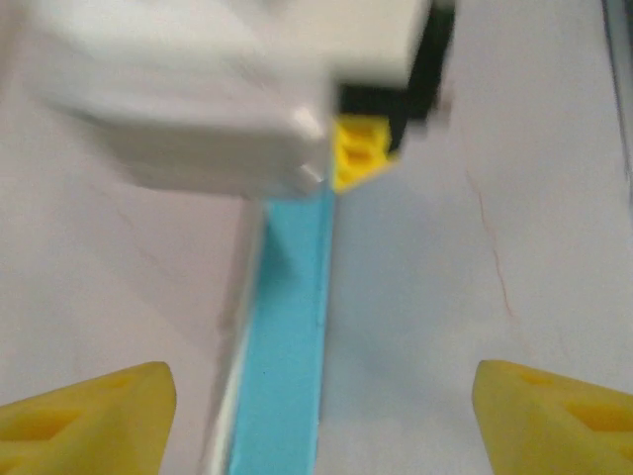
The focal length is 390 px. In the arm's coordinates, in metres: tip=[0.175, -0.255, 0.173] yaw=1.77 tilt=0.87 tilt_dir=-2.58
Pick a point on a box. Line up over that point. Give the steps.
Box: at (287, 346)
Where the gripper would land: (429, 377)
Gap right in the picture ≈ -0.024 m
Gap up in the picture ≈ 0.010 m
Picture right, in the arm's axes = (cos(yaw), sin(yaw)) = (cos(1.77), sin(1.77)) = (-0.198, 0.980)
Picture up, in the arm's axes = (-sin(yaw), cos(yaw)) = (-0.980, -0.198)
Move = gap right × picture right + gap up × picture up = -0.024 × (-0.198, 0.980) + 0.010 × (-0.980, -0.198) = (-0.005, -0.025) m
Target = tip + move = (0.175, -0.255) + (-0.005, -0.025) = (0.170, -0.280) m
Distance to move = √((-0.005)² + (-0.025)²) = 0.025 m
Lined up already (within 0.02 m)? 0.025 ≥ 0.02, so no
